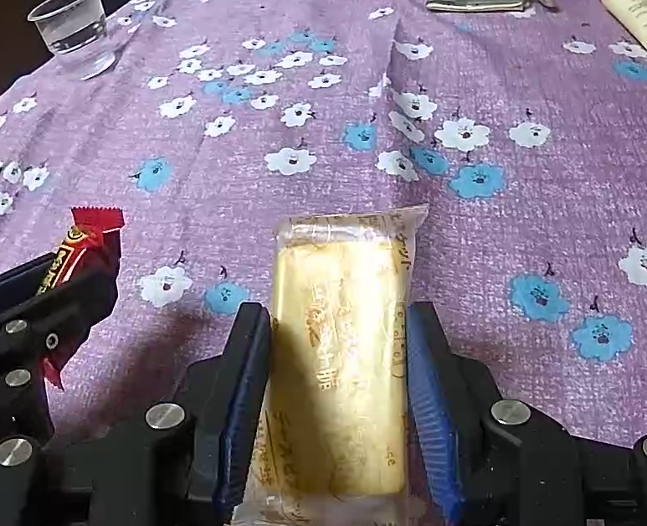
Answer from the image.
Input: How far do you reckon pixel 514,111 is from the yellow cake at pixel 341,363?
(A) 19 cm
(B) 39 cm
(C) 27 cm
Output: (A)
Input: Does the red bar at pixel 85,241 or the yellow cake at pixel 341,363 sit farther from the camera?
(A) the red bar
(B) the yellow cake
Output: (A)
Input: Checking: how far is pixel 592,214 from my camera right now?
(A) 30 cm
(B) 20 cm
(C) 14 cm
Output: (B)
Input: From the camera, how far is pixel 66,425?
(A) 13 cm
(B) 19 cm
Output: (B)
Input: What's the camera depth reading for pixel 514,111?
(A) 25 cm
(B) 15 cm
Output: (A)
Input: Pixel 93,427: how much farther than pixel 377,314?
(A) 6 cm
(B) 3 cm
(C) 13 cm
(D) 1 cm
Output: (A)
